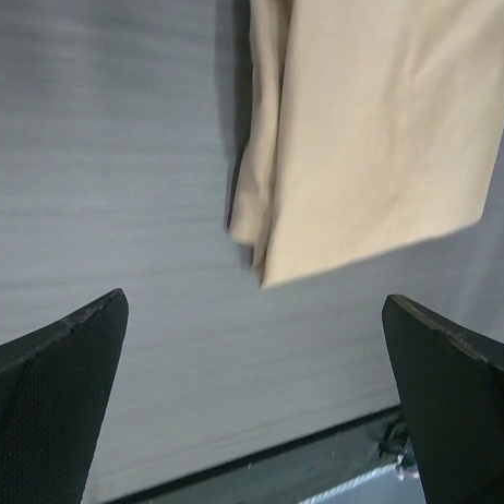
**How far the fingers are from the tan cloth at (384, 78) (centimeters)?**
21.7

